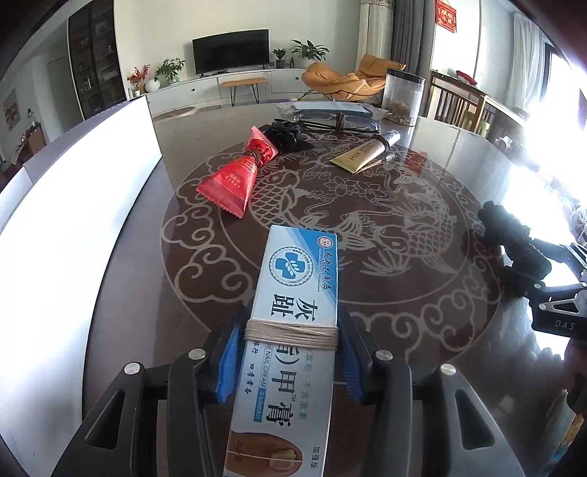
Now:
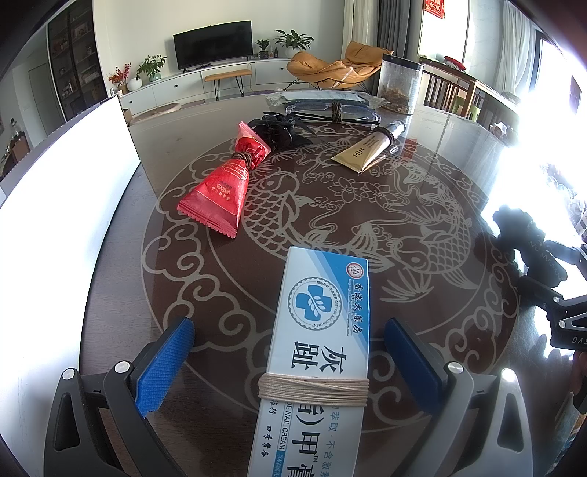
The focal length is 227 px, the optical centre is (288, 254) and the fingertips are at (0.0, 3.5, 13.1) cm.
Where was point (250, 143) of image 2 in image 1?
[259, 144]
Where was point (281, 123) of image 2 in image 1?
[288, 129]
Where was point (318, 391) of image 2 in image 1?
[294, 334]
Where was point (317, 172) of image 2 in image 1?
[316, 171]
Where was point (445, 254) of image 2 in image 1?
[425, 242]
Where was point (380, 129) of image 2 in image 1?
[377, 137]
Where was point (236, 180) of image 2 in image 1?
[246, 172]
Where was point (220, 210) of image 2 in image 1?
[231, 194]
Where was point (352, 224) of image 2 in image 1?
[342, 212]
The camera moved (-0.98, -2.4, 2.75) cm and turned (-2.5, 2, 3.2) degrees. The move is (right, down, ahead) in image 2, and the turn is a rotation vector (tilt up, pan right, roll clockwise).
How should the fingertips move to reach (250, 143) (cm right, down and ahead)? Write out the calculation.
Match in image 1: (259, 144)
Lens distortion: too large to triangulate
Depth by eye: about 17.8 cm
Right of the camera: about -3.3 cm
Down from the camera: about -9.6 cm
Offset = (right, down, depth) - fingertips = (-3.3, -9.6, 17.8) - (0.0, 3.5, 13.1) = (-3.3, -13.1, 4.7) cm
If I closed now, would that point be between the fingertips? no
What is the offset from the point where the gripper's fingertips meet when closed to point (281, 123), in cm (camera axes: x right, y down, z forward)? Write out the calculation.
Match in image 1: (288, 129)
Lens distortion: too large to triangulate
Depth by eye: about 20.2 cm
Right of the camera: about -0.6 cm
Down from the camera: about -13.3 cm
Offset = (right, down, depth) - fingertips = (-0.6, -13.3, 20.2) - (0.0, 3.5, 13.1) = (-0.6, -16.8, 7.1) cm
If I closed now, would that point be between the fingertips? no
